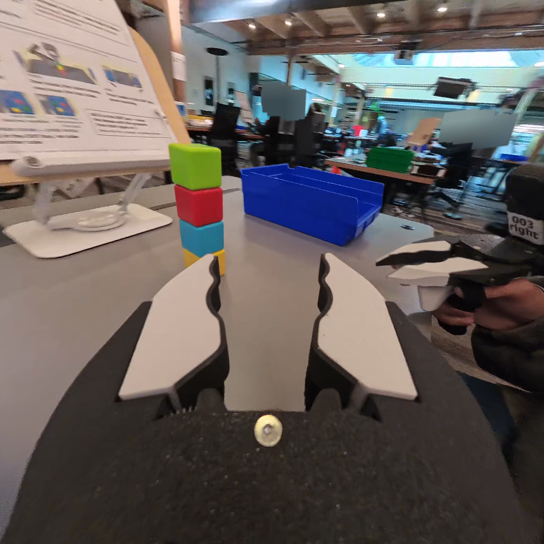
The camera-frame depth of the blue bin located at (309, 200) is 45.4 cm.
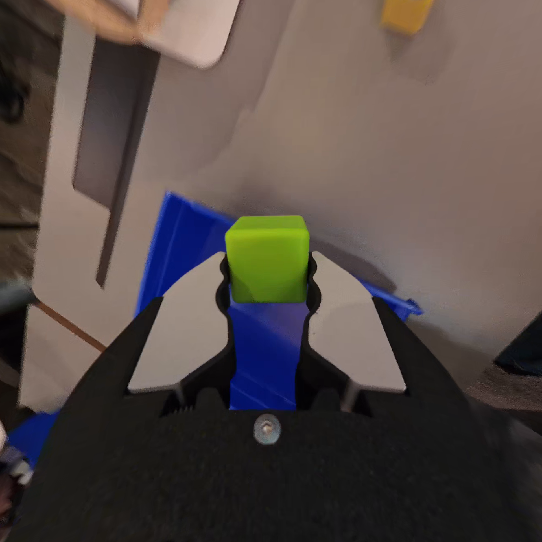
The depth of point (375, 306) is 8.7 cm.
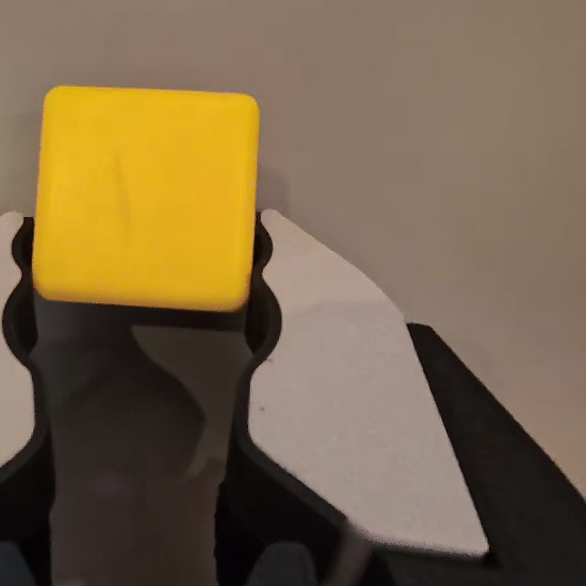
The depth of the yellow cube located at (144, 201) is 9.8 cm.
